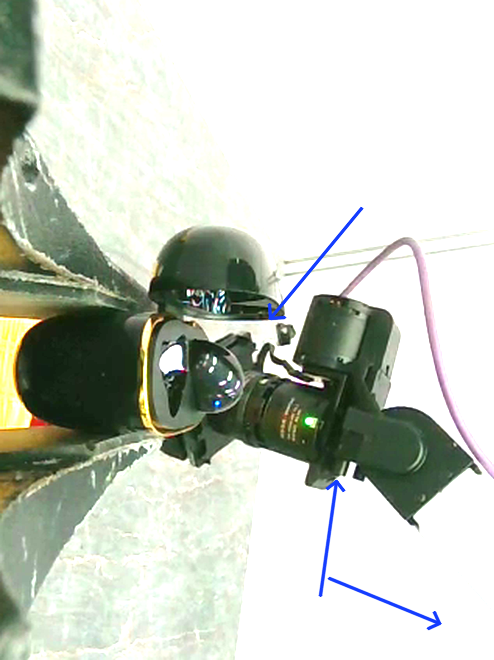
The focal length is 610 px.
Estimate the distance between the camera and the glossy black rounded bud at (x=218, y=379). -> 12.5 cm
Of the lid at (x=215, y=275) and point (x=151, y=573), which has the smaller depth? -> The lid at (x=215, y=275)
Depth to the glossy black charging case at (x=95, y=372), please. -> 11.2 cm
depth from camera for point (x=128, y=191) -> 60.5 cm
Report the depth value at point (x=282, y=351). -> 55.9 cm
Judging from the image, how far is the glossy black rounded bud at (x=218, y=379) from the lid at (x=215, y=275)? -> 2.6 cm
